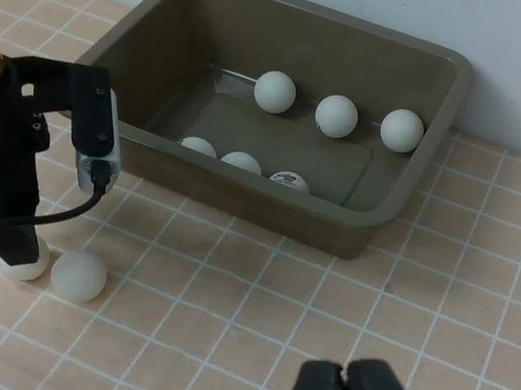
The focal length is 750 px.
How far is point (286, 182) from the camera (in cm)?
66.5
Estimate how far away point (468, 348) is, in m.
0.583
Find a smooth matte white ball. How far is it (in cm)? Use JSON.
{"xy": [24, 272], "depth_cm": 59.4}
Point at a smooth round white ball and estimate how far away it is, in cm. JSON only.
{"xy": [338, 113], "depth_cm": 69.5}
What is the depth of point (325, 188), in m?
0.684
